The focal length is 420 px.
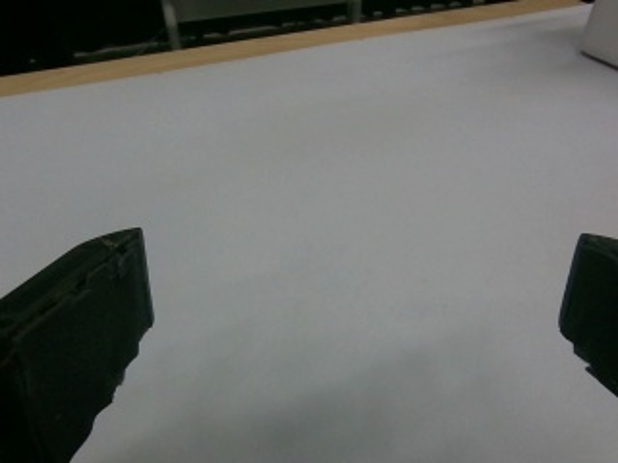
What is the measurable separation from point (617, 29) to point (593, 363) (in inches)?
15.90

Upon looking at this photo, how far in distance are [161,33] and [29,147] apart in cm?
201.5

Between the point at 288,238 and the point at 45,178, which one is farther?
the point at 45,178

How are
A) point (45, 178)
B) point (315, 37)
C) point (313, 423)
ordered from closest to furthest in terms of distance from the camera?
point (313, 423)
point (45, 178)
point (315, 37)

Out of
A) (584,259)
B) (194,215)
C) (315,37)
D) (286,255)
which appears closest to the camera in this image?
(584,259)

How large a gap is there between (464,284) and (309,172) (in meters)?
0.114

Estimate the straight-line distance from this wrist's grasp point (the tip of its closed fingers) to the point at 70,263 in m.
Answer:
0.067

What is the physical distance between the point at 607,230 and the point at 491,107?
0.139m

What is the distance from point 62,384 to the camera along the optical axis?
64mm

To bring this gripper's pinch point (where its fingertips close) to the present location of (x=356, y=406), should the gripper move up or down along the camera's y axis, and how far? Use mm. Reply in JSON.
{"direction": "down", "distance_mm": 58}

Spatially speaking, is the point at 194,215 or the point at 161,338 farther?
the point at 194,215

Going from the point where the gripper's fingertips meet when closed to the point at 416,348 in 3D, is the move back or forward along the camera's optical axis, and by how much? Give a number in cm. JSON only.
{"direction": "forward", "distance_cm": 6.0}

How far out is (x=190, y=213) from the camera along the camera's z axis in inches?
9.15

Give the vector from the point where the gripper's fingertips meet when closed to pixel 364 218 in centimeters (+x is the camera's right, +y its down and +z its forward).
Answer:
(1.8, -1.4, 11.6)

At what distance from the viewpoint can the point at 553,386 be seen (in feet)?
0.528

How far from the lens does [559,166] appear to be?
0.872ft

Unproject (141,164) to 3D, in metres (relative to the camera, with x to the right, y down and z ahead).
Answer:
(-0.105, -0.042, 0.265)

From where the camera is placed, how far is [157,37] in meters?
2.020

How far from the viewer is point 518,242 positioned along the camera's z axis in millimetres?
218

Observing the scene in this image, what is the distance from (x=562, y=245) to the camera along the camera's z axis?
0.708 feet

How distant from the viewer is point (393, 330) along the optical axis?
0.179m

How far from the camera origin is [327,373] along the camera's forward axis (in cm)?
16.5

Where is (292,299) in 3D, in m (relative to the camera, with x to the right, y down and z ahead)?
(-0.007, 0.031, 0.191)

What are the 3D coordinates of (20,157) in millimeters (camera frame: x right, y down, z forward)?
(-185, -48, 270)

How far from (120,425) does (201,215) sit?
0.113 metres

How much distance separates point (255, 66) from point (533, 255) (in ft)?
0.920

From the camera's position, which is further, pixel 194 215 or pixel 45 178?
pixel 45 178
